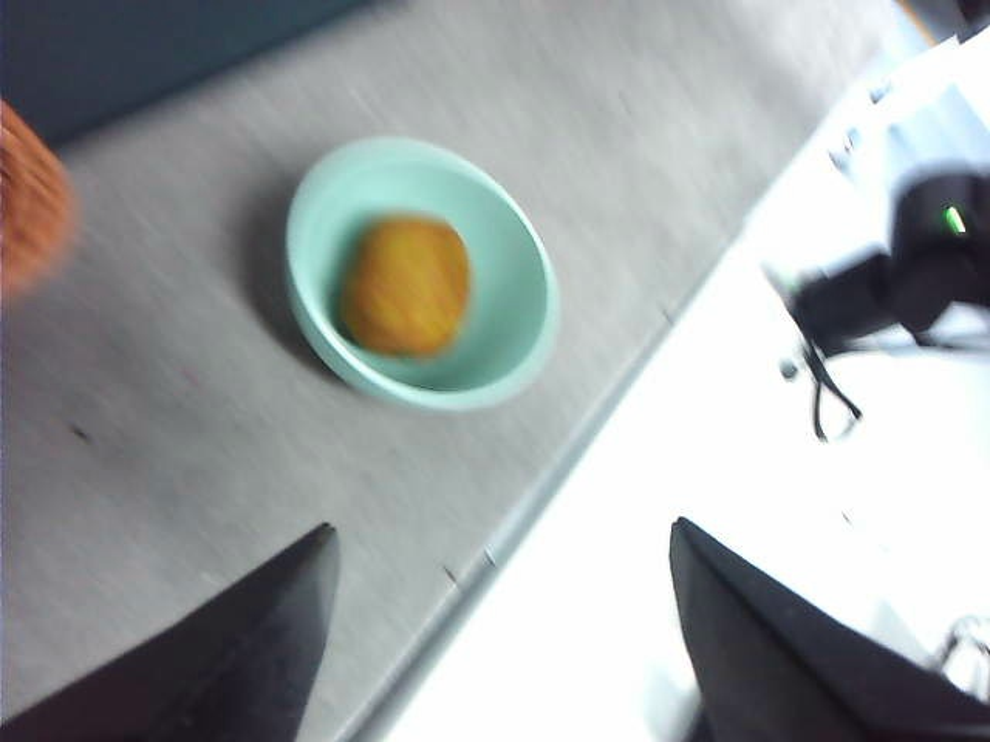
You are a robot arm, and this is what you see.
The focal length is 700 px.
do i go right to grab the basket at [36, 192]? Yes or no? no
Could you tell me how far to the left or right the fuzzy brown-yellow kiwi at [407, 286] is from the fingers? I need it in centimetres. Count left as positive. 4.4
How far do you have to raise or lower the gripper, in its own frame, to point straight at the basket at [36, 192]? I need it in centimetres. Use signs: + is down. -4.7
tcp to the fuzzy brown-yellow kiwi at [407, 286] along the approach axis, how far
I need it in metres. 0.192
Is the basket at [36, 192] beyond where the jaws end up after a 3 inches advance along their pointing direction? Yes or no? yes
